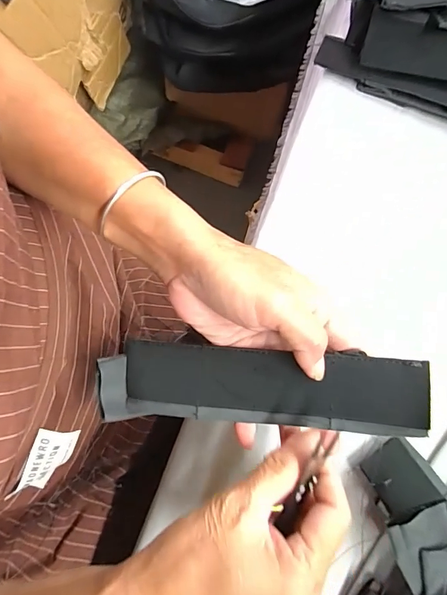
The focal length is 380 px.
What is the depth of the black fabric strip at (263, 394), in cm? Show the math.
Edges: (99, 380), (430, 398)
Actual size ≈ 20.5 cm
Size in the image = √((430 - 99)² + (398 - 380)²) = 331 px
Depth = focal length × actual size / size in the image = 380 × 20.5 / 331 = 23.5 cm
